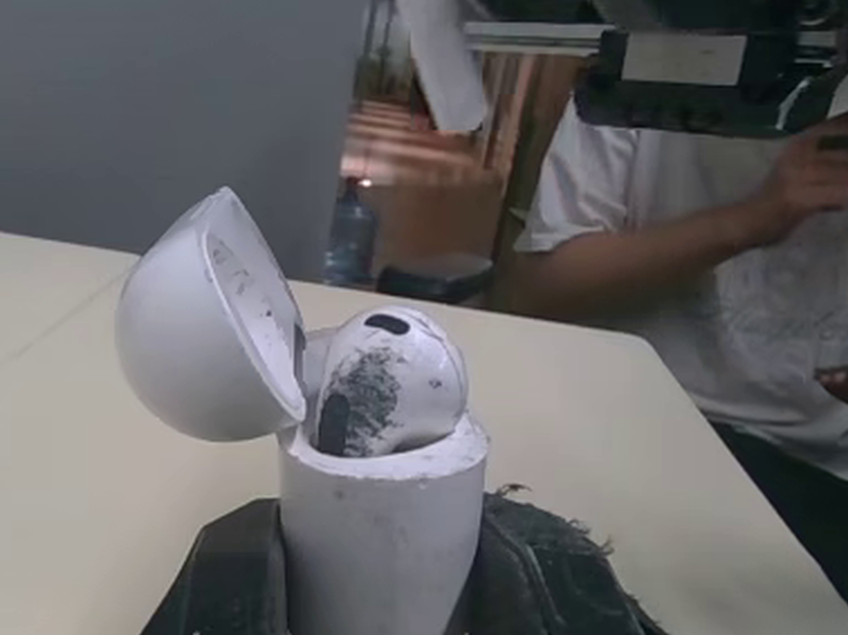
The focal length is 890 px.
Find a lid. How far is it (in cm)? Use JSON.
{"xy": [205, 324], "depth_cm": 7.6}
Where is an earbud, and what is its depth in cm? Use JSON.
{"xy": [395, 375], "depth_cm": 7.9}
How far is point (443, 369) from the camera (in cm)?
8.0
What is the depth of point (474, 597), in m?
0.084
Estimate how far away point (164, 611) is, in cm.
7.2
